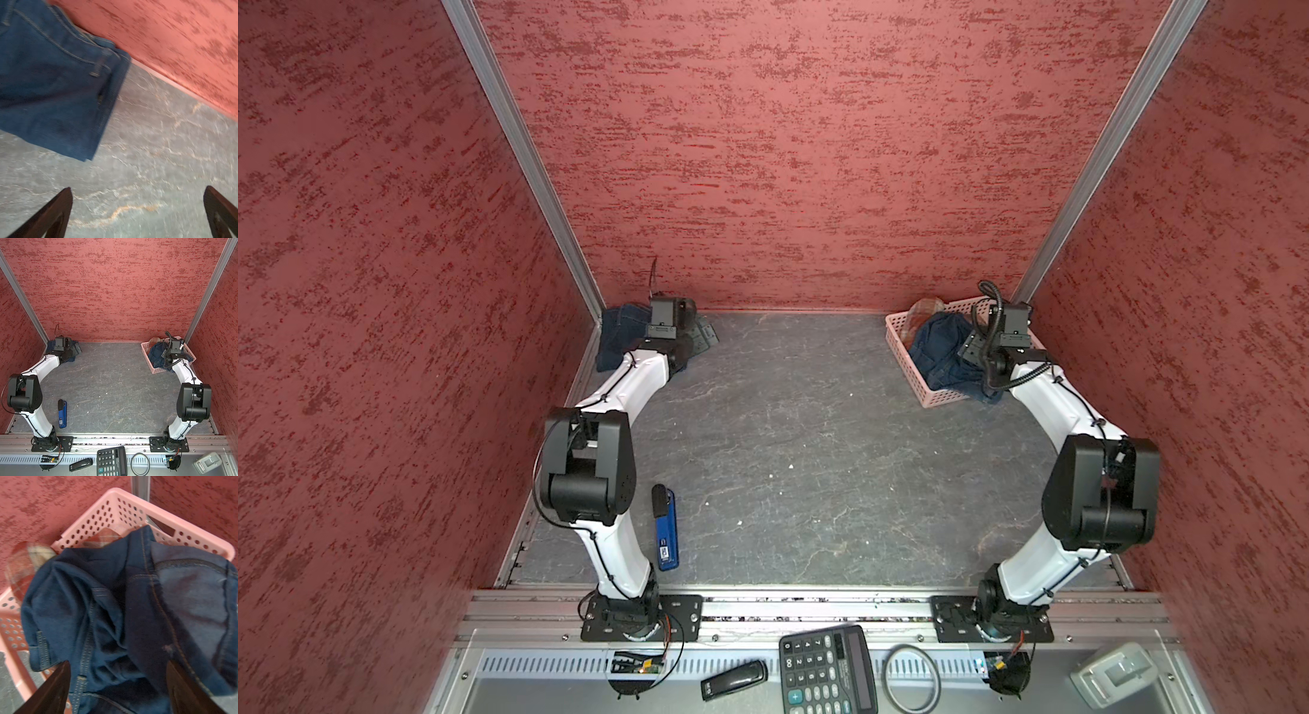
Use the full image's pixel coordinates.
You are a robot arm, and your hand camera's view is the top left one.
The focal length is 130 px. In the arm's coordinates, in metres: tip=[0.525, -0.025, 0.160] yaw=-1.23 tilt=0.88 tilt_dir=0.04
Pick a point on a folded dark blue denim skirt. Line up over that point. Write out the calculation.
Folded dark blue denim skirt: at (31, 82)
Going straight down, the gripper lands at: (107, 182)
Error right in the image: about -0.121 m
Error up in the image: about 0.126 m
Image right, in the arm's axes = (cos(yaw), sin(yaw)) = (cos(-1.23), sin(-1.23)) = (0.334, -0.942)
Image up, in the arm's axes = (-sin(yaw), cos(yaw)) = (0.942, 0.334)
Move = error right * image right + error up * image up = -0.121 * (0.334, -0.942) + 0.126 * (0.942, 0.334) = (0.078, 0.156) m
Target = tip + move = (0.525, -0.025) + (0.078, 0.156) = (0.603, 0.131) m
Length of the move = sqrt(0.078^2 + 0.156^2) = 0.174 m
Lined up already (within 0.02 m)? 0.174 >= 0.02, so no
